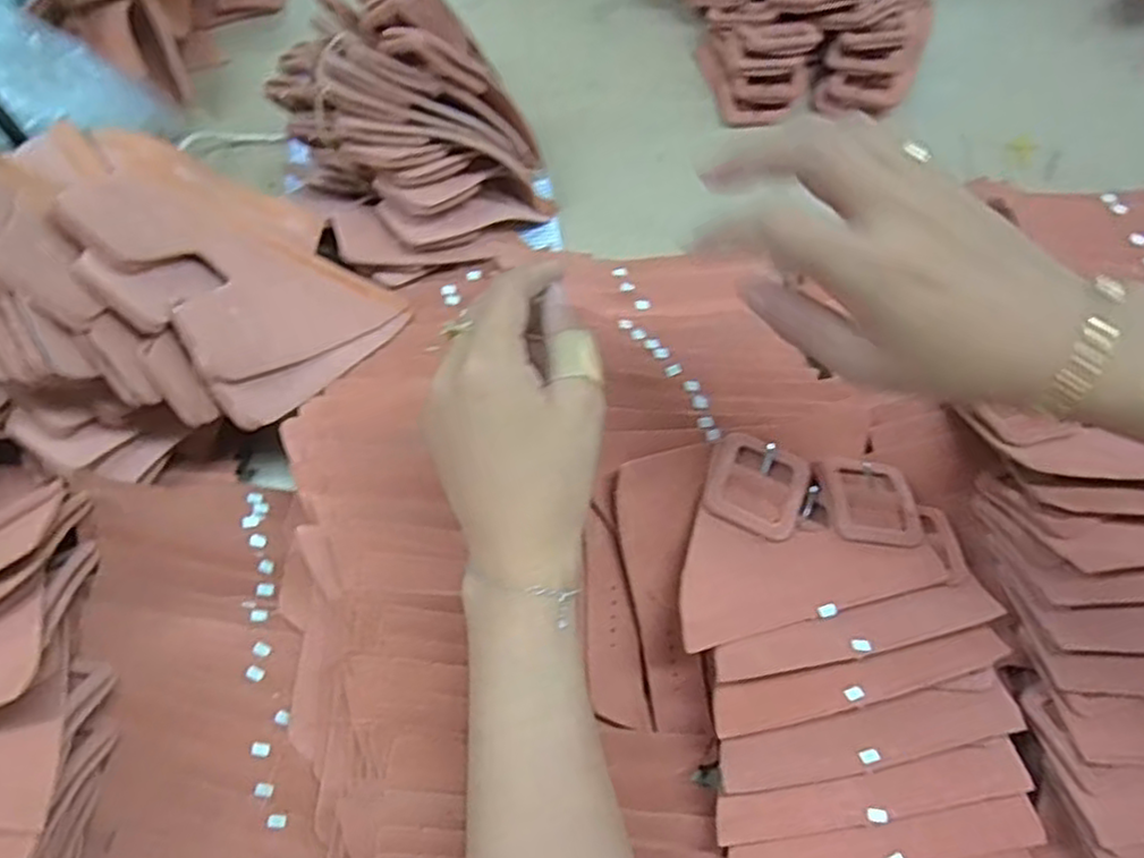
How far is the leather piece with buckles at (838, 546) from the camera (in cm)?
37.9
